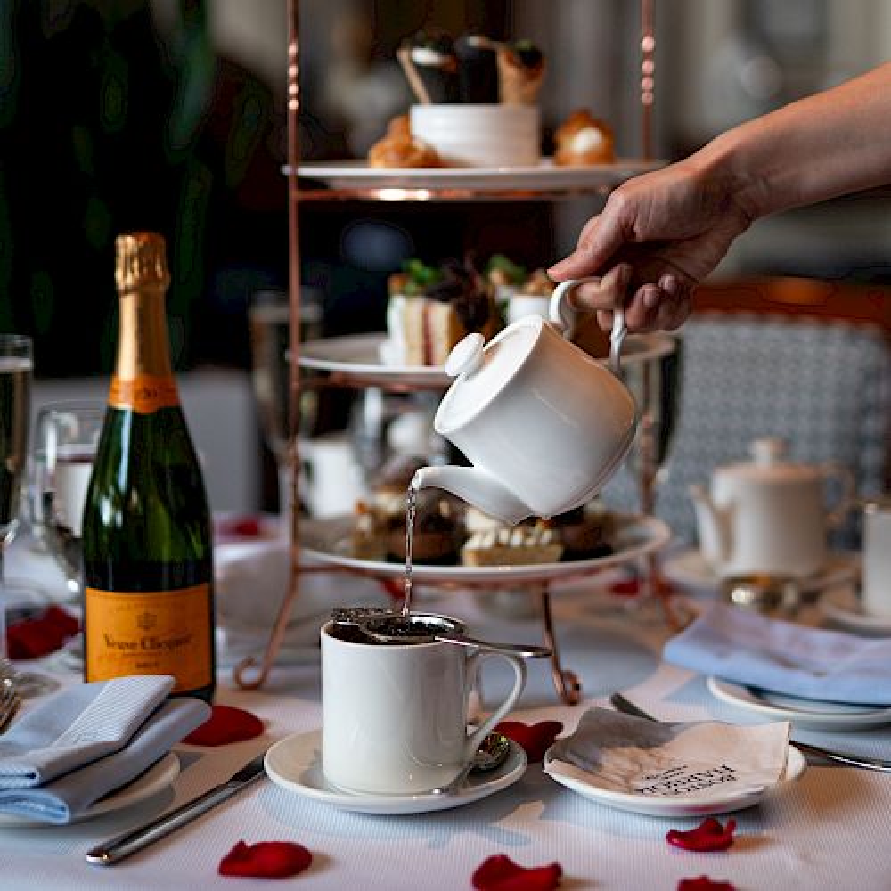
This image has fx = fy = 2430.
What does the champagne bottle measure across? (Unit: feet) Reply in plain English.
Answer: It's about 0.3 ft across.
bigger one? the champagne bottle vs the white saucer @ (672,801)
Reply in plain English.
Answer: It'd be the champagne bottle.
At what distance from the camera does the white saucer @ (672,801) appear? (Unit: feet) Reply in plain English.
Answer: Estimated at 4.5 ft.
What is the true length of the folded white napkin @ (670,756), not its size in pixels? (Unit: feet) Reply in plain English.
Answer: It comes to about 0.5 ft.
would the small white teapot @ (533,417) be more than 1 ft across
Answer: no
